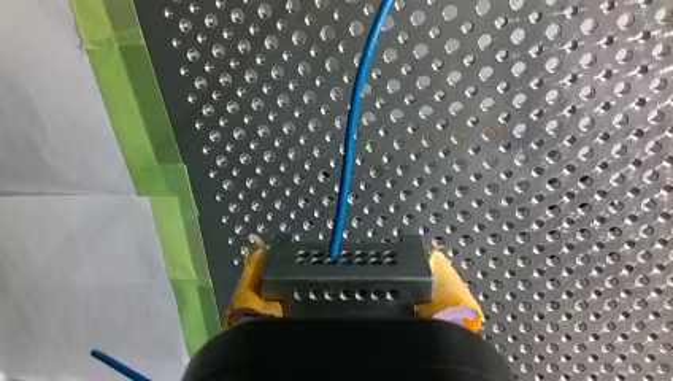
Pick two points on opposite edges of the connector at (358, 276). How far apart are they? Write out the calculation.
Physical size ≈ 4.0 cm
Opposite edges: (262, 276), (430, 276)
Size in pixels = 430 − 262 = 168 px
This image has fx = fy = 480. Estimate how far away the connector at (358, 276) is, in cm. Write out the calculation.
Depth = focal length × physical size / size in pixels = 480 × 4.0 / 168 = 11.4 cm
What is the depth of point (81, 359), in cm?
52.5
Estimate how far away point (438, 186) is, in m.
0.347
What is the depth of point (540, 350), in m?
0.385
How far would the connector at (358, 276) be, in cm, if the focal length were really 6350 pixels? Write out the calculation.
Depth = focal length × physical size / size in pixels = 6350 × 4.0 / 168 = 151.2 cm
